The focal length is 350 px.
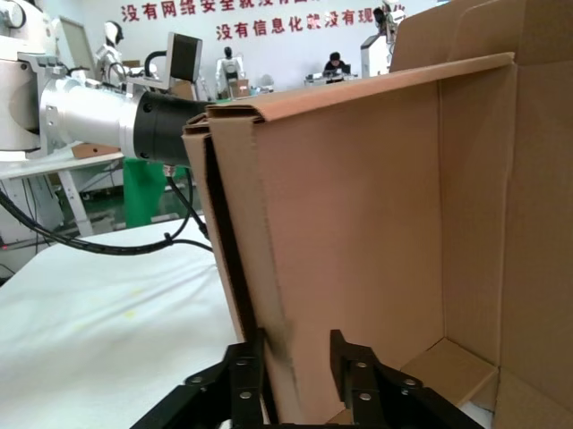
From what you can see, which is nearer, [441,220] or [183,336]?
[441,220]

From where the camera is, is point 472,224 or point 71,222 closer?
point 472,224

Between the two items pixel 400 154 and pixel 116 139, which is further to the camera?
pixel 116 139

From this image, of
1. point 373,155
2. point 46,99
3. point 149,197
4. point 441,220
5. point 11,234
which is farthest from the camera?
point 11,234

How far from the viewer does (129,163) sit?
4.653 feet

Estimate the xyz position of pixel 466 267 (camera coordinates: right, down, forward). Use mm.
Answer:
(128, 37, 251)

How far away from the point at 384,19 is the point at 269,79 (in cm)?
222.0

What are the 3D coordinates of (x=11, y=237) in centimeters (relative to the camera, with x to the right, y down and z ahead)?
(-161.9, 12.1, 202.5)

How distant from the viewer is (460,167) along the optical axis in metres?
0.229

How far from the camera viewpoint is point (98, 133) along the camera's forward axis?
0.350m

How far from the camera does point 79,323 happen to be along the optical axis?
1.490 ft

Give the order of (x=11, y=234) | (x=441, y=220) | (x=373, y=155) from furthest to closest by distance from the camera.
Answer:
(x=11, y=234) > (x=441, y=220) > (x=373, y=155)

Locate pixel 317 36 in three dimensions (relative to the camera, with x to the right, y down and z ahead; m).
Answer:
(0.436, -2.716, 5.241)

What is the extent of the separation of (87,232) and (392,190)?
5.721ft

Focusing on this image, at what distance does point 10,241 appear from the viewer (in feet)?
6.675

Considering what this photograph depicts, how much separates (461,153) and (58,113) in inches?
14.06

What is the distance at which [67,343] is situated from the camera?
0.421m

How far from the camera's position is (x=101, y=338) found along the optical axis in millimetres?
424

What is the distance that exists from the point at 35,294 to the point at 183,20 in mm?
5682

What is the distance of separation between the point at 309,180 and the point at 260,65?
5722 millimetres

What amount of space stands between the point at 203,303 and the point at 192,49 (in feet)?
1.018

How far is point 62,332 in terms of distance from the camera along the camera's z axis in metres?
0.440

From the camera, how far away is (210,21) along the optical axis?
16.997 ft
